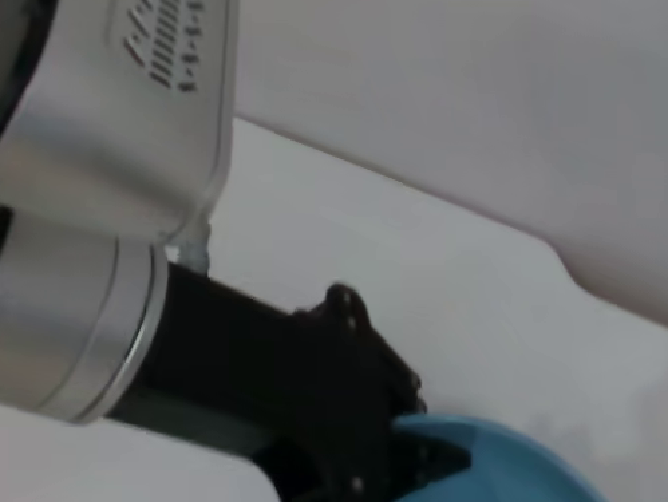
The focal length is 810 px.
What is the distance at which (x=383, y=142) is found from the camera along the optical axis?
57.9cm

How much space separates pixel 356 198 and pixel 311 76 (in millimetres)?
98

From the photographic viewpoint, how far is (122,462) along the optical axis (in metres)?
0.52

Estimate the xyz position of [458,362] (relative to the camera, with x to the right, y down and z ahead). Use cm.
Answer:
(7.4, 6.7, 48.0)

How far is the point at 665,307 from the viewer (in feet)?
1.59

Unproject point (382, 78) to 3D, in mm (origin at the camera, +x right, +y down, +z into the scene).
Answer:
(31, -110, 519)

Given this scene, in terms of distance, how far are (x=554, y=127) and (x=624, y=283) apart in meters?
0.12

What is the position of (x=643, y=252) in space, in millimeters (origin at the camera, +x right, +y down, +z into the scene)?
(178, 1, 463)

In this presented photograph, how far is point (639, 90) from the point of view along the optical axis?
37.7 centimetres

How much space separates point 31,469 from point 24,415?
0.178 ft

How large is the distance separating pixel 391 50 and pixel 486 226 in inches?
5.41

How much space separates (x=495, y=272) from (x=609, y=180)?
10.5 centimetres

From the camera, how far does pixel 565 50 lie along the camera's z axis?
0.39 metres

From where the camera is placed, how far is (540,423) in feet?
1.42

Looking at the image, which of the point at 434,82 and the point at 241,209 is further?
the point at 241,209

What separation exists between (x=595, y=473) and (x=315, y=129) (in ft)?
1.14

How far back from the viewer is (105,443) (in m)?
0.54

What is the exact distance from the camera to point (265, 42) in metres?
0.58

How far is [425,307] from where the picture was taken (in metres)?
0.52
